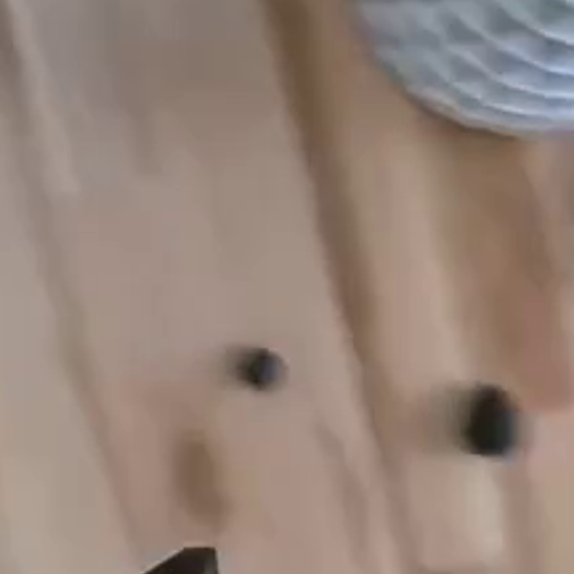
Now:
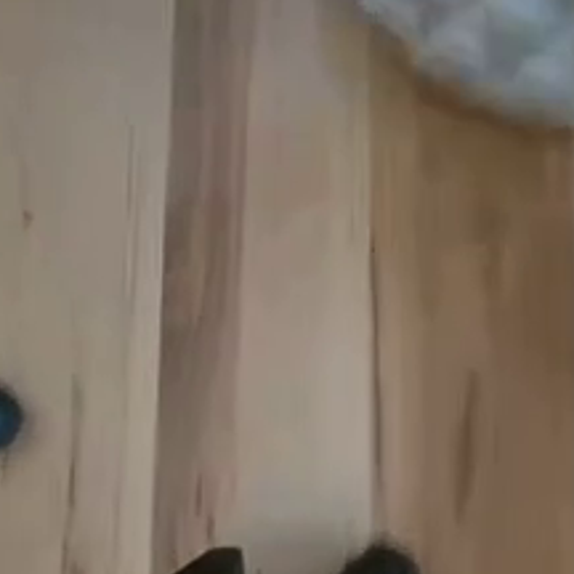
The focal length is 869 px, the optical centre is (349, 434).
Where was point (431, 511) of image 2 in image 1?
[499, 366]
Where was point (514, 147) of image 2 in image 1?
[500, 154]
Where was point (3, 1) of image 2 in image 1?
[180, 110]
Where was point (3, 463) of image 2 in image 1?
[270, 392]
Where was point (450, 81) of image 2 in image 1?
[463, 125]
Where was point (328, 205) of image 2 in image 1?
[408, 208]
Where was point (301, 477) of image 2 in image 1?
[430, 362]
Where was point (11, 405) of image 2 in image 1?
[274, 359]
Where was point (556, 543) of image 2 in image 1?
[561, 366]
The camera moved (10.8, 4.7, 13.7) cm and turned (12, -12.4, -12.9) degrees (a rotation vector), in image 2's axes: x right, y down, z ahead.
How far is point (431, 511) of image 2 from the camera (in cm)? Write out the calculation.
Match in image 1: (499, 366)
Lens distortion: small
Corrected for the turn = (499, 366) rotated by (-12, 12.4, 12.9) degrees = (696, 610)
Disparity in x = 696 - 431 = 265 px
Pixels from centre = 696 - 349 = 347 px
Depth = (focal length × move right - pixels from centre × move ahead) / disparity = (869 × 10.8 - 347 × 13.7) / 265 = (9385.2 - 4753.9) / 265 = 4631.3 / 265 = 17.5 cm
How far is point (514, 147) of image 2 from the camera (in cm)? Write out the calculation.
Match in image 1: (500, 154)
Lens distortion: small
Corrected for the turn = (500, 154) rotated by (-12, 12.4, 12.9) degrees = (735, 394)
Disparity in y = 394 - 147 = 247 px
Pixels from centre = 394 - 434 = -40 px
Depth = (focal length × move down - pixels from centre × move ahead) / disparity = (869 × 4.7 - (-40) × 13.7) / 247 = (4084.3 - (-548)) / 247 = 4632.3 / 247 = 18.8 cm
